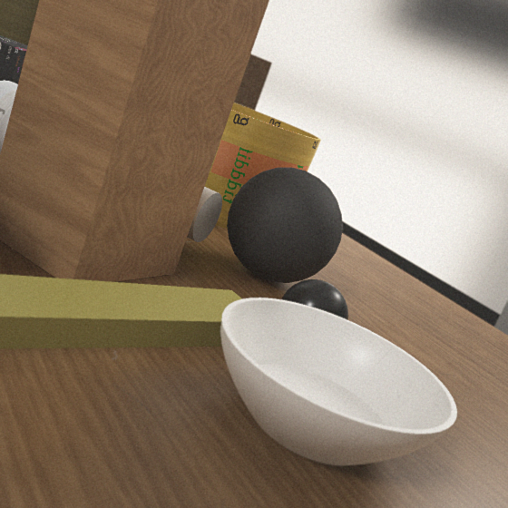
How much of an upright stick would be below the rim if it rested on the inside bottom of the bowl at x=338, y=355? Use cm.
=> ~2cm
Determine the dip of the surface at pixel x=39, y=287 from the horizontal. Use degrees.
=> ~0°
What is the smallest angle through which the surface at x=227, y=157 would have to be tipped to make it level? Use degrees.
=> ~87°
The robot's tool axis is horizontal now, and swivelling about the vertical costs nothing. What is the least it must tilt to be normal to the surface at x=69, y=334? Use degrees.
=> ~0°
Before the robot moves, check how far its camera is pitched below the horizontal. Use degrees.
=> ~15°
